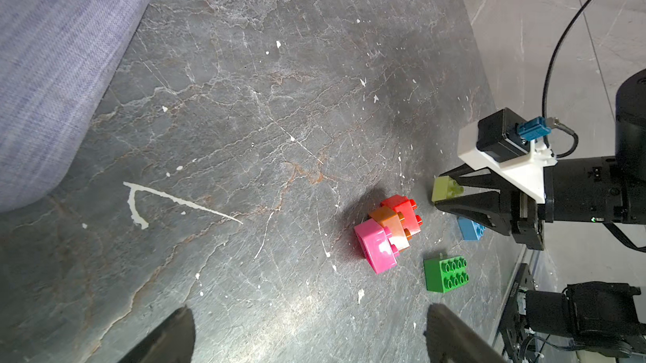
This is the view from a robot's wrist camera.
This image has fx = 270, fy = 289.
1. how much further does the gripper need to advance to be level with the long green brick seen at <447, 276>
Looking down the gripper's axis, the fingertips are behind the long green brick seen at <447, 276> by 15.7 cm.
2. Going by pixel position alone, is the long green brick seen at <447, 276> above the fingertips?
Yes.
